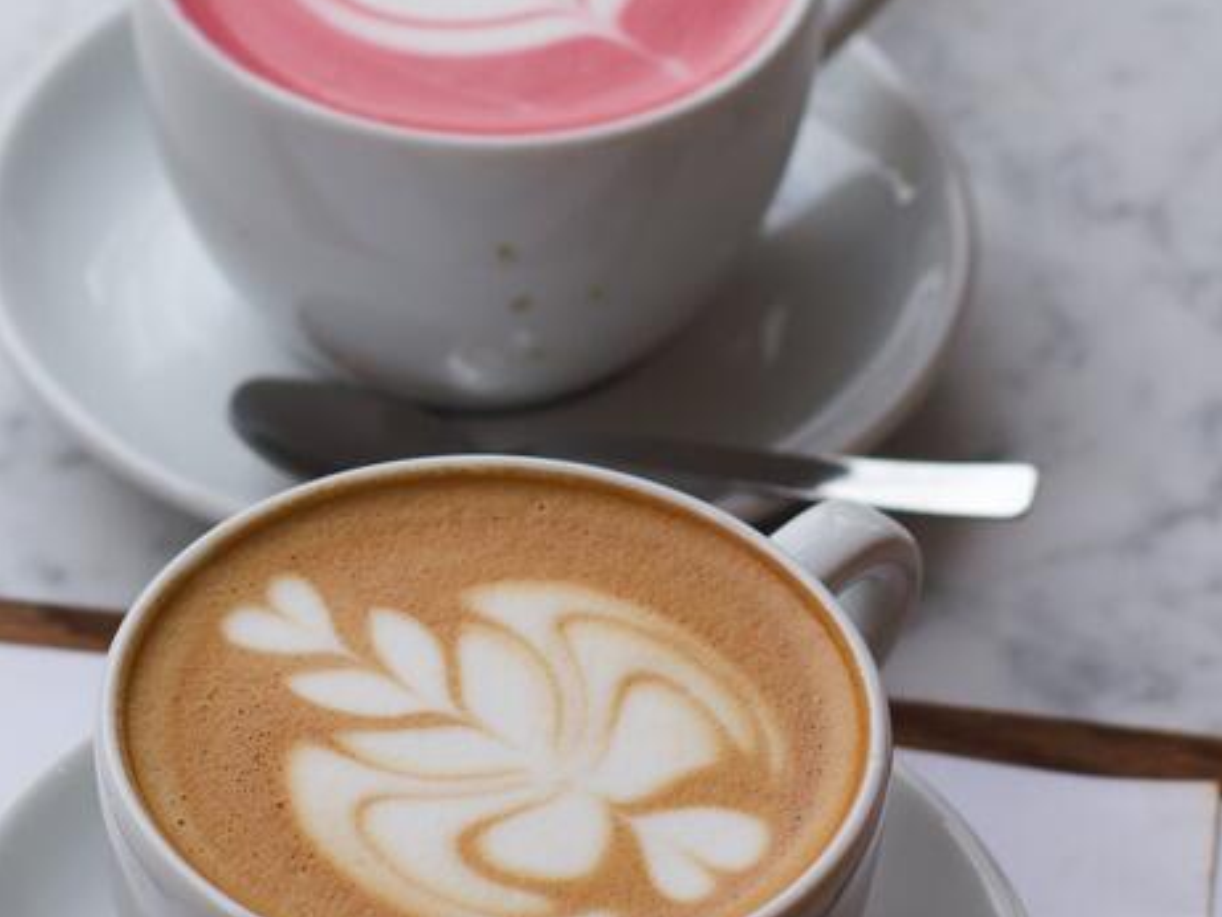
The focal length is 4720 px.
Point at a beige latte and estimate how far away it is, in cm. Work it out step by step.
Position in the image: (491, 719)
Edge pixels: (120, 703), (862, 735)
Size in the image = sqrt((862 - 120)**2 + (735 - 703)**2) = 743 px
True size ~ 9.7 cm
Depth = focal length * true size / size in the image = 4720 * 9.7 / 743 = 61.6 cm
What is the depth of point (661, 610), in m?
0.63
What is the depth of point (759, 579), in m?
0.63
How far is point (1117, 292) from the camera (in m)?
0.81
